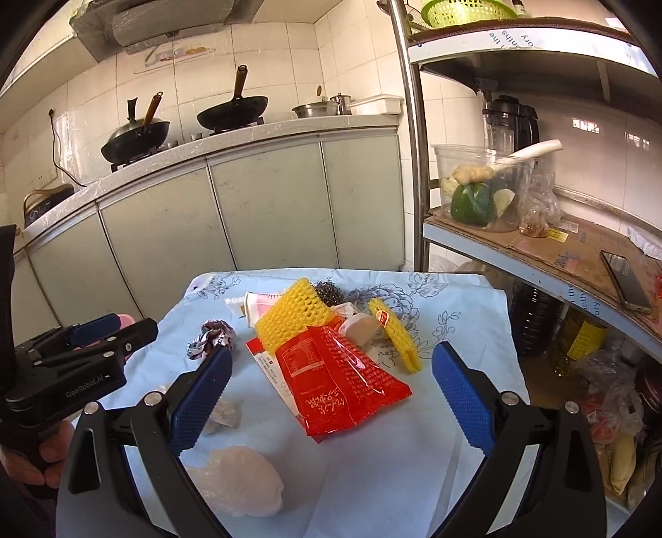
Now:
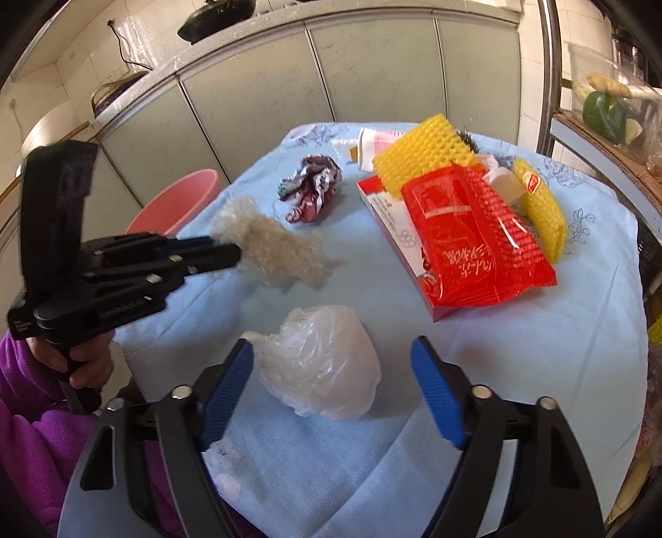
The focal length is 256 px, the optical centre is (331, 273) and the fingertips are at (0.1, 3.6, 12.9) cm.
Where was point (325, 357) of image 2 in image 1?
[240, 478]
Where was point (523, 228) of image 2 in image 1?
[373, 362]
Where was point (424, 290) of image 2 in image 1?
[302, 425]
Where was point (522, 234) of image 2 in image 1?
[371, 369]
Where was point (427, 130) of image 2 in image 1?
[293, 295]
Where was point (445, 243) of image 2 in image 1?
[307, 394]
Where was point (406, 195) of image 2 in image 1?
[279, 358]
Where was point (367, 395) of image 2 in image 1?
[275, 498]
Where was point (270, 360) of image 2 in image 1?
[204, 483]
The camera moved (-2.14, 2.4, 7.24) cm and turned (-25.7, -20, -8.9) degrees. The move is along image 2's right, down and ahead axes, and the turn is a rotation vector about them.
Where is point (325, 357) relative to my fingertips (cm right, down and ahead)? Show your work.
In image 1: (240, 478)
Lens distortion: too large to triangulate
Depth ≈ 10.5 cm
Right of the camera ≈ -0.3 cm
Down from the camera ≈ 3.6 cm
From the fingertips = (right, down, depth) - fingertips = (-0.3, 3.6, 10.5) - (0.1, 3.6, 12.9) = (-0.4, 0.0, -2.4) cm
Between the fingers? yes
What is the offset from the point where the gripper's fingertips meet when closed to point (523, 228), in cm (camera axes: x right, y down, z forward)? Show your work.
In image 1: (373, 362)
Lens distortion: too large to triangulate
Depth ≈ 12.8 cm
Right of the camera ≈ 12.3 cm
Down from the camera ≈ -2.8 cm
From the fingertips = (right, down, depth) - fingertips = (12.3, -2.8, 12.8) - (0.1, 3.6, 12.9) = (12.2, -6.4, -0.1) cm
Between the fingers? no
